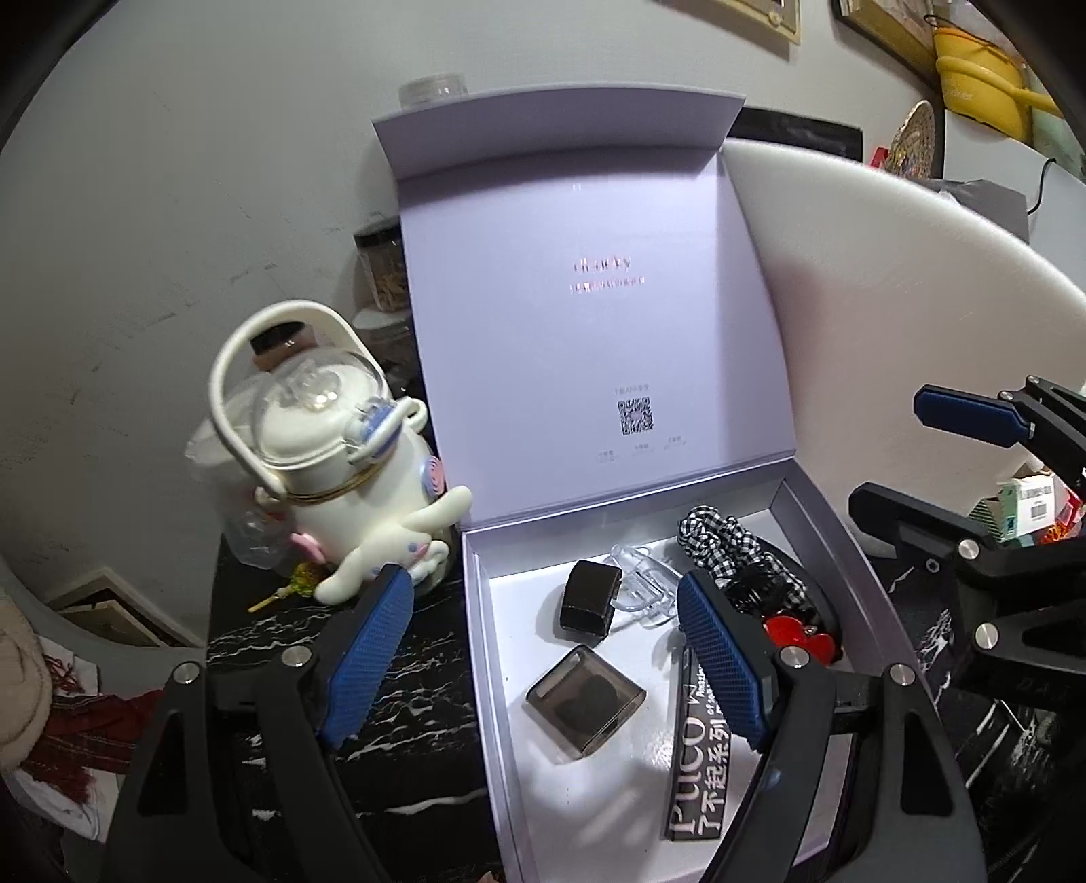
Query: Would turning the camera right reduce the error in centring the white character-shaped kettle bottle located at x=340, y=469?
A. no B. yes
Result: A
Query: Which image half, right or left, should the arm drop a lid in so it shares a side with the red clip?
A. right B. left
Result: A
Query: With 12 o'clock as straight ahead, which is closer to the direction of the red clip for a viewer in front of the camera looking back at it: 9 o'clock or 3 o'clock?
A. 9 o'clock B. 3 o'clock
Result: A
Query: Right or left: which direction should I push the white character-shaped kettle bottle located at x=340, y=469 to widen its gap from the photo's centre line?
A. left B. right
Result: A
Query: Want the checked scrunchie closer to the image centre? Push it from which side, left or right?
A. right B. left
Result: A
